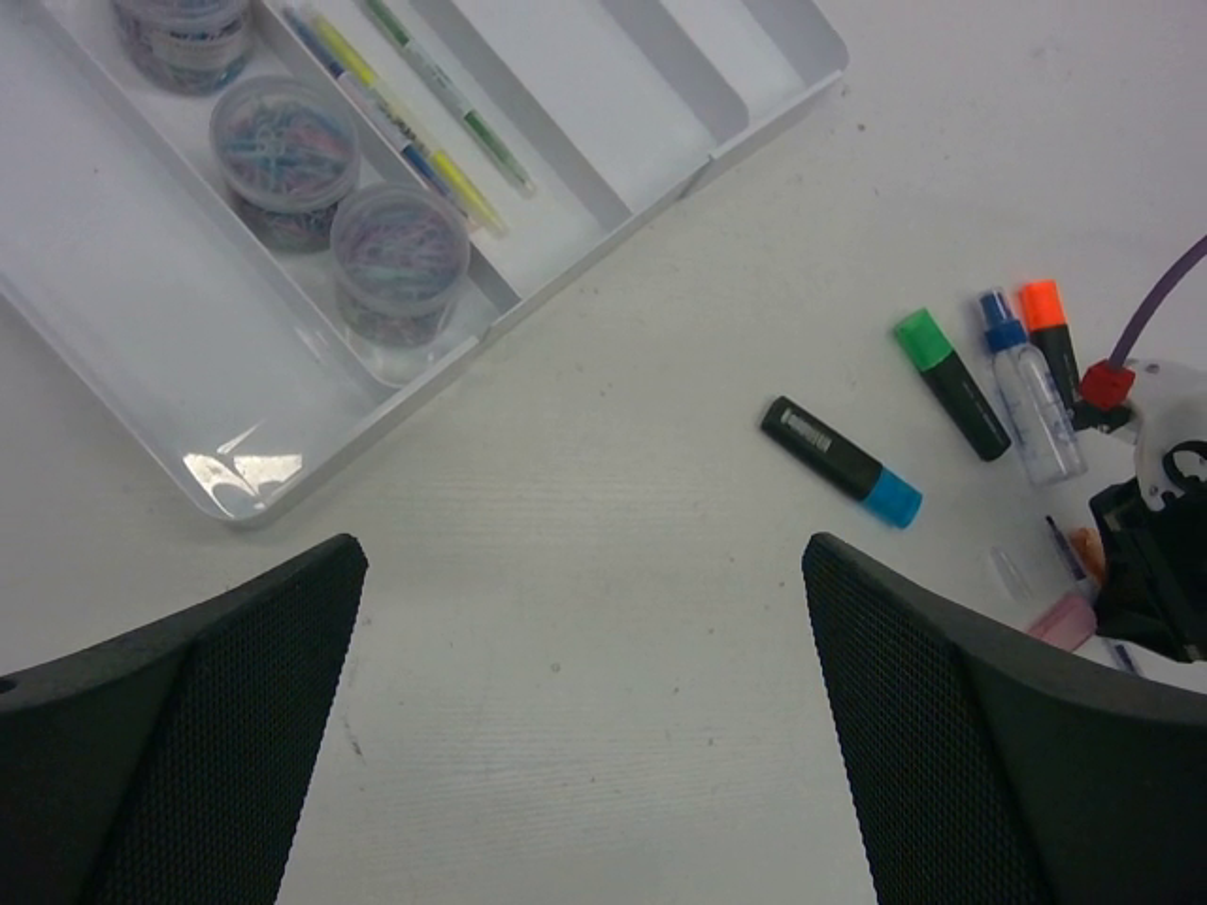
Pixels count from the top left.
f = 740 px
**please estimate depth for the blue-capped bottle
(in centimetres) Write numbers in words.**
Forty-six centimetres.

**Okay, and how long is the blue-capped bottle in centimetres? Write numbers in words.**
Thirteen centimetres.

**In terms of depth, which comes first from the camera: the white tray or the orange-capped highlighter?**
The white tray.

